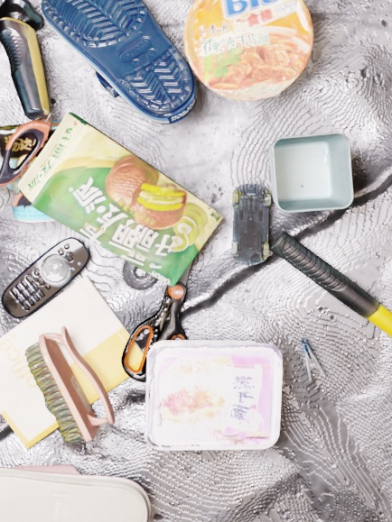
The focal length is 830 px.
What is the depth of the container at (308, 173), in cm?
101.7
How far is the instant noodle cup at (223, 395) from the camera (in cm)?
105.1
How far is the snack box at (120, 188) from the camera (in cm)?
100.2
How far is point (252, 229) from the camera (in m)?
1.049
